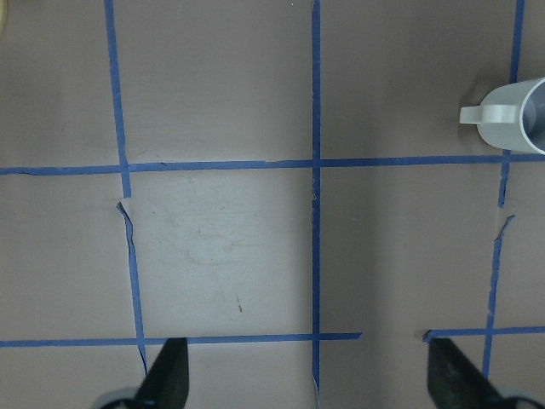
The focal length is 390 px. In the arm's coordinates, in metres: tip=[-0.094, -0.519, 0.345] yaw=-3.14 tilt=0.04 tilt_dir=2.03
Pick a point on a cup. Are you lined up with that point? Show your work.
Cup: pixel (516, 115)
Where the gripper would land: (281, 209)
Error right in the picture ≈ 0.237 m
Error up in the picture ≈ 0.108 m
Picture right, in the arm's axes = (cos(yaw), sin(yaw)) = (cos(-3.14), sin(-3.14)) = (-1.000, -0.002)
Picture up, in the arm's axes = (-sin(yaw), cos(yaw)) = (0.002, -1.000)
Move = error right × picture right + error up × picture up = 0.237 × (-1.000, -0.002) + 0.108 × (0.002, -1.000) = (-0.237, -0.108) m
Target = tip + move = (-0.094, -0.519) + (-0.237, -0.108) = (-0.331, -0.627) m
Distance to move = √((-0.237)² + (-0.108)²) = 0.260 m
Lined up (within 0.02 m)? 0.260 ≥ 0.02, so no
